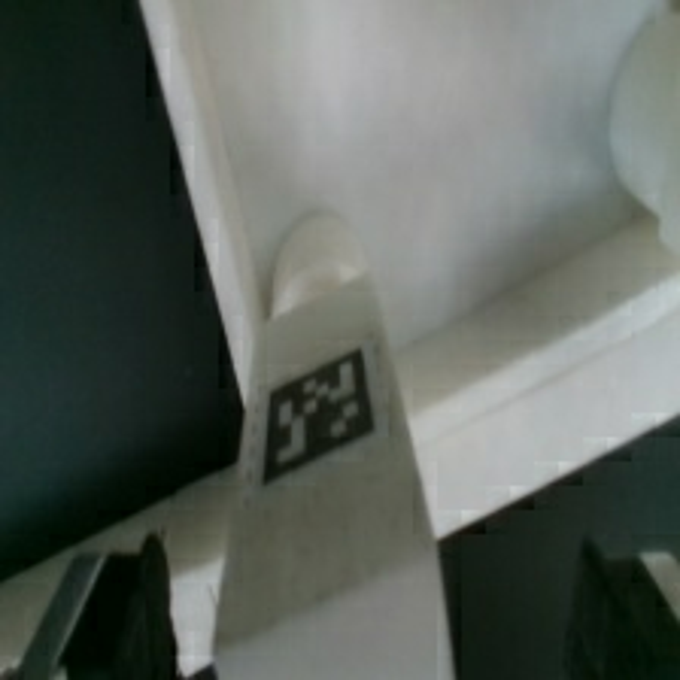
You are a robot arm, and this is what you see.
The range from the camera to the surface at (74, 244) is 149mm.
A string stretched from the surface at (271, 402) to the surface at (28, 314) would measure 101mm.
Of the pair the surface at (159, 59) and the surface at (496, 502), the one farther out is the surface at (496, 502).
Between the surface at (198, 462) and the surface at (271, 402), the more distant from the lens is the surface at (198, 462).
